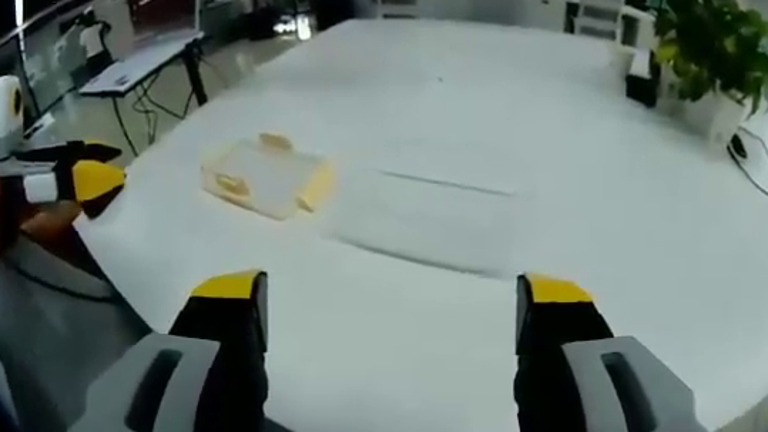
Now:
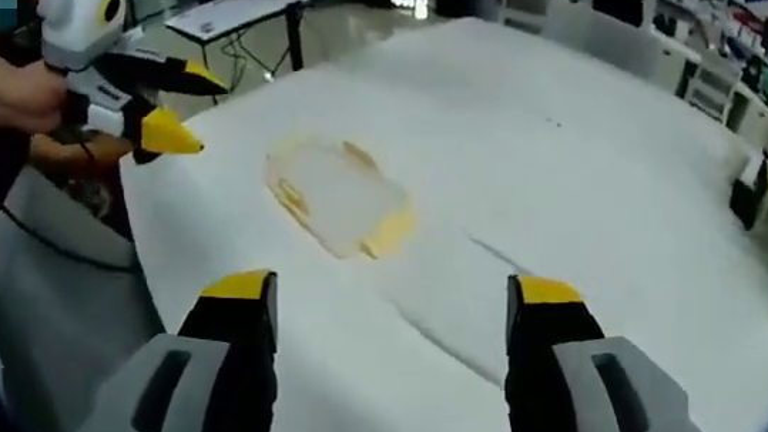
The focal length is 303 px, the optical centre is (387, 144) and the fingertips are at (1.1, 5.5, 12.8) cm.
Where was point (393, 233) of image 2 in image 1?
[322, 189]
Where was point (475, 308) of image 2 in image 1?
[408, 221]
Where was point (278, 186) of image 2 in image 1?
[216, 183]
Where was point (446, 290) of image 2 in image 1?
[378, 214]
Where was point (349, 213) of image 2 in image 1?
[281, 185]
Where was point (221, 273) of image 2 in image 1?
[205, 274]
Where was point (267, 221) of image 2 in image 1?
[212, 215]
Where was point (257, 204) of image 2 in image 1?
[200, 206]
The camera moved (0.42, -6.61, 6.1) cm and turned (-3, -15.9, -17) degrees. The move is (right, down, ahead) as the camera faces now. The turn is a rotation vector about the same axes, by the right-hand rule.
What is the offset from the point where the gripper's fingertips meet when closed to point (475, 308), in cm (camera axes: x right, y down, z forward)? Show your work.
Same point in image 1: (408, 221)
Lens distortion: too large to triangulate
Estimated depth ≈ 22.5 cm
Right of the camera ≈ 7.5 cm
Down from the camera ≈ 14.1 cm
From the fingertips = (right, down, depth) - fingertips = (7.5, 14.1, 22.5) - (1.1, 5.5, 12.8) = (6.4, 8.6, 9.7) cm
If I closed now, would that point be between the fingertips? no
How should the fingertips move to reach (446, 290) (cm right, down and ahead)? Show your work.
Same point in image 1: (378, 214)
Lens distortion: too large to triangulate
Estimated depth ≈ 24.1 cm
Right of the camera ≈ 5.2 cm
Down from the camera ≈ 12.8 cm
From the fingertips = (right, down, depth) - fingertips = (5.2, 12.8, 24.1) - (1.1, 5.5, 12.8) = (4.1, 7.3, 11.3) cm
If I closed now, would that point be between the fingertips? no
